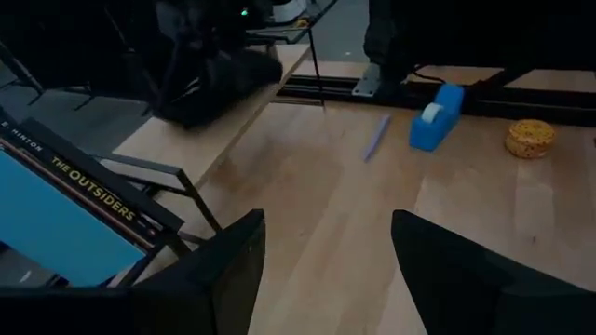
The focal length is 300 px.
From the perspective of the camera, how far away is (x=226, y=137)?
1.418ft

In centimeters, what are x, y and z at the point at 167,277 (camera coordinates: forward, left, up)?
(6.0, 2.6, -2.1)

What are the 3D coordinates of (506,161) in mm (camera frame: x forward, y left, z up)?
(484, -334, 14)

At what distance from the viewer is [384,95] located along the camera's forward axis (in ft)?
2.11

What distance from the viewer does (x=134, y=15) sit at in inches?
77.13

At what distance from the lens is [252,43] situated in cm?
37.9

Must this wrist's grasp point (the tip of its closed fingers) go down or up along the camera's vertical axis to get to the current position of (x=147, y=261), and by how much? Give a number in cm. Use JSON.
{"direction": "down", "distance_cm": 8.9}

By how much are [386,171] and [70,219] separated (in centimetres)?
44.7

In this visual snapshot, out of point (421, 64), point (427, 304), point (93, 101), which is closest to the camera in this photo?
point (427, 304)

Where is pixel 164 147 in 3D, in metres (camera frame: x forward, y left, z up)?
(0.444, 0.201, 0.034)

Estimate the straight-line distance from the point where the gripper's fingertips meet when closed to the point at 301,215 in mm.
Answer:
385

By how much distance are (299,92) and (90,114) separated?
104.27 inches

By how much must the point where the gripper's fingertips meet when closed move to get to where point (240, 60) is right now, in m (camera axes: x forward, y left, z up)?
(0.261, 0.083, 0.155)

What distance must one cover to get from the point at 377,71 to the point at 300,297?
542mm

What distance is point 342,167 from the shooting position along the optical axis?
54.8 cm

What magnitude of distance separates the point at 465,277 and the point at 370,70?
0.72 meters

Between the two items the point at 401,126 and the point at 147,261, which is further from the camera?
the point at 401,126

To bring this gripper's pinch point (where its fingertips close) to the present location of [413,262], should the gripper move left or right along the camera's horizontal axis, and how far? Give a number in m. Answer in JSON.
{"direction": "right", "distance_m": 0.024}

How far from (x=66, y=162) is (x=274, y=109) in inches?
18.71

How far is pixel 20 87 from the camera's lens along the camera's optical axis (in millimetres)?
3255

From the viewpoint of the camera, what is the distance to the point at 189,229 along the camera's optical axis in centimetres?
51.8

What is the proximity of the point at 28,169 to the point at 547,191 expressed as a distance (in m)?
0.65

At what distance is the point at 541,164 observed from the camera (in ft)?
1.53

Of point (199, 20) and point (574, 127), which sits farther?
point (574, 127)

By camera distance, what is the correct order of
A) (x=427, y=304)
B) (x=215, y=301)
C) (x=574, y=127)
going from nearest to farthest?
1. (x=215, y=301)
2. (x=427, y=304)
3. (x=574, y=127)

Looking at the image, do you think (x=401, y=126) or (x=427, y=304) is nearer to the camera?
(x=427, y=304)

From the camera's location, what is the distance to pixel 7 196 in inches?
12.59
